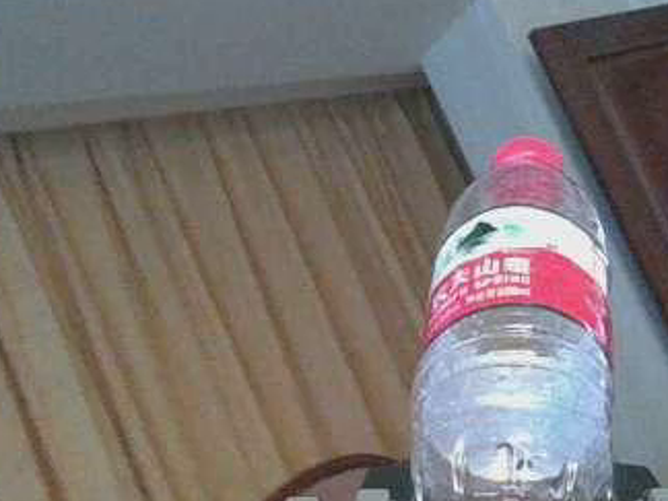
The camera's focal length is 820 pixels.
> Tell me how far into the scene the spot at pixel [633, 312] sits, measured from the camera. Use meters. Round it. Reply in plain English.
It's roughly 2.4 metres from the lens.
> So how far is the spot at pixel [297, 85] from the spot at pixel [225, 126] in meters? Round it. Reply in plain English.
Looks like 0.3 metres.
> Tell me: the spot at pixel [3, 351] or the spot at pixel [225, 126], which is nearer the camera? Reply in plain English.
the spot at pixel [3, 351]
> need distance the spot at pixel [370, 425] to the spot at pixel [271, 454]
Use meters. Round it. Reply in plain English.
Best guess: 0.4 metres.
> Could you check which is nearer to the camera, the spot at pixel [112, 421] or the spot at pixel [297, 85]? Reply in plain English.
The nearer one is the spot at pixel [112, 421].
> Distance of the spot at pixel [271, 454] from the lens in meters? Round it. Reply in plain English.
2.6 metres, roughly.
